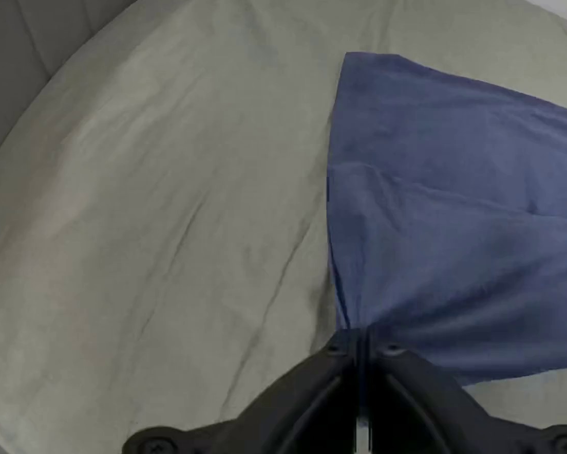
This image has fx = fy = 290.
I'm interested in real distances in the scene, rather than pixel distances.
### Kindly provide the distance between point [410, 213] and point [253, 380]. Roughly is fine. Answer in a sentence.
As the crow flies, point [410, 213] to point [253, 380] is 7 in.

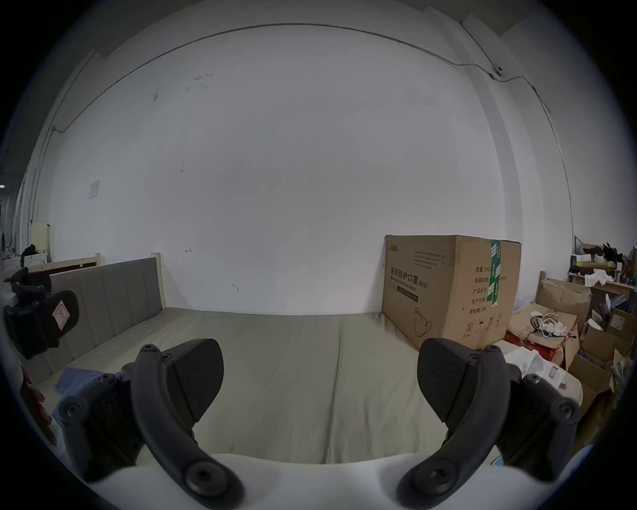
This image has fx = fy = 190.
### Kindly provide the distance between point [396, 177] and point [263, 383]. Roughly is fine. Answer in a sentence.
As the crow flies, point [396, 177] to point [263, 383] is 51 in.

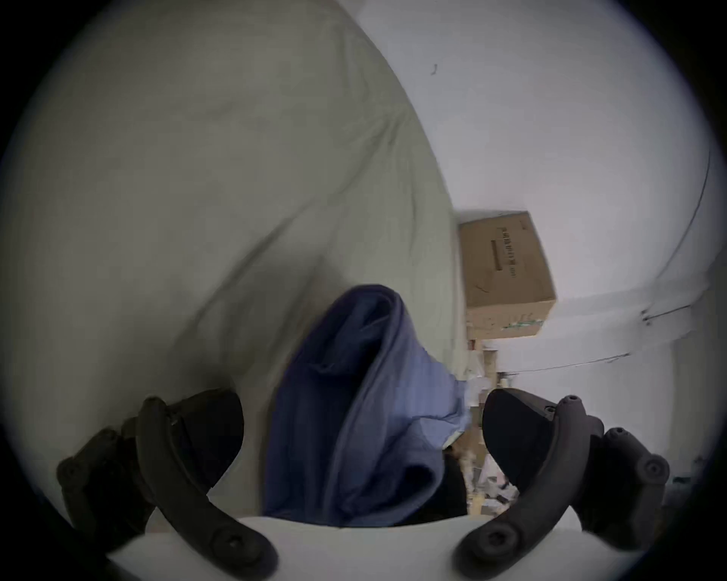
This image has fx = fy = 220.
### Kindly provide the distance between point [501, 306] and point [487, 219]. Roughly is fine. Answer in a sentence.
As the crow flies, point [501, 306] to point [487, 219] is 24 in.

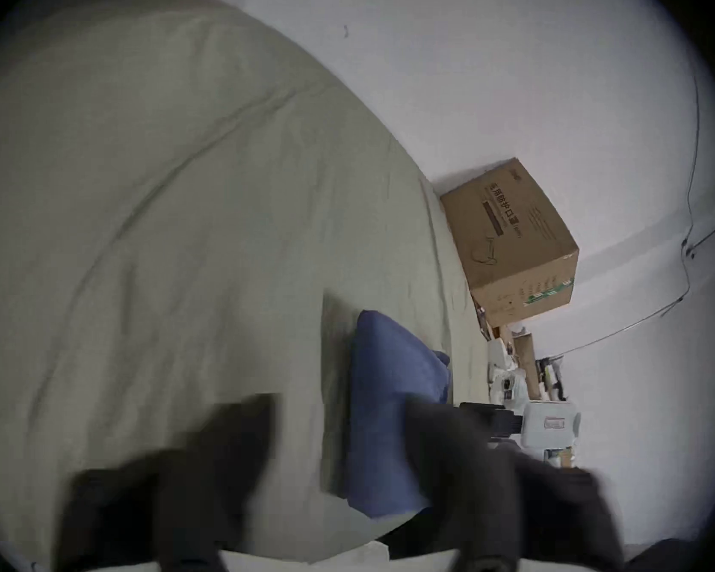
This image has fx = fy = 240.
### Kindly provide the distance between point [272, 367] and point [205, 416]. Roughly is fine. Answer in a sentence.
As the crow flies, point [272, 367] to point [205, 416] is 2 in.

